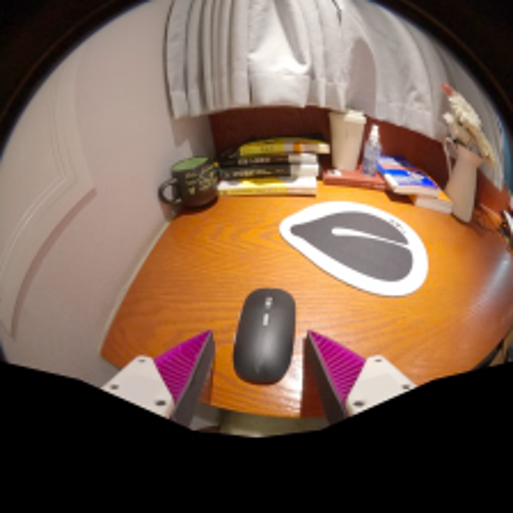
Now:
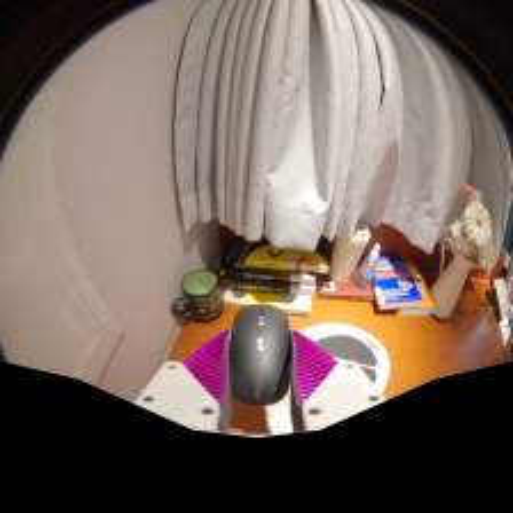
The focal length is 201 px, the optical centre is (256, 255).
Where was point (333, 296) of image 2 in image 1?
[340, 182]
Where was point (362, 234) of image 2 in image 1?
[357, 114]
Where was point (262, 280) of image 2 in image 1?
[258, 164]
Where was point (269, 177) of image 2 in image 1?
[249, 56]
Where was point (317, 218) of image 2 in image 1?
[300, 76]
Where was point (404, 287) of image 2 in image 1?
[415, 176]
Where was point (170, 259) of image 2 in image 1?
[159, 142]
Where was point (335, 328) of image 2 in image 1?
[348, 206]
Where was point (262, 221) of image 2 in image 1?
[247, 87]
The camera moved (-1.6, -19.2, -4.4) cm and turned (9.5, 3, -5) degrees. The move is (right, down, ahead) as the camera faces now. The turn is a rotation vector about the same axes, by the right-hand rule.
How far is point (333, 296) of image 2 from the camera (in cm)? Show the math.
In image 1: (340, 182)
Lens distortion: too large to triangulate
Estimated depth ≈ 49.4 cm
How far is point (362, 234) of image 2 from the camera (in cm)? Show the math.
In image 1: (357, 114)
Lens distortion: too large to triangulate
Estimated depth ≈ 42.4 cm
